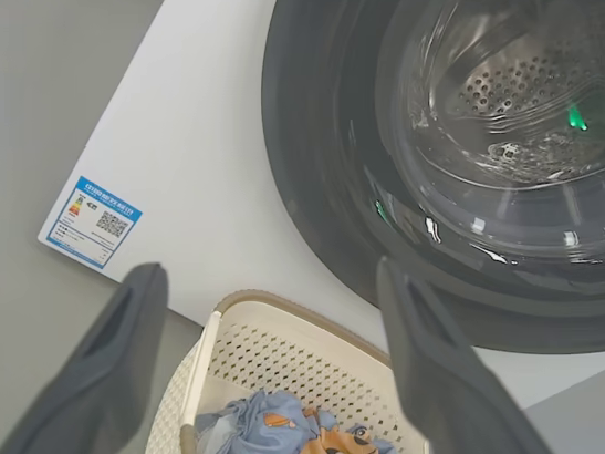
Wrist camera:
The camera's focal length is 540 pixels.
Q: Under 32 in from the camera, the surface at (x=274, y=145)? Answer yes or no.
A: Yes.
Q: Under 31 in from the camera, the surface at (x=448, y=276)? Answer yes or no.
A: Yes.
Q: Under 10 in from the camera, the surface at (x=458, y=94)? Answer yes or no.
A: No.
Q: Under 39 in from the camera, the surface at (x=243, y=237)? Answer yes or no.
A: Yes.
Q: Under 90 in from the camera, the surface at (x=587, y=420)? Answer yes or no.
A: Yes.
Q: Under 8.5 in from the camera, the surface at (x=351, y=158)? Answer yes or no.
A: No.
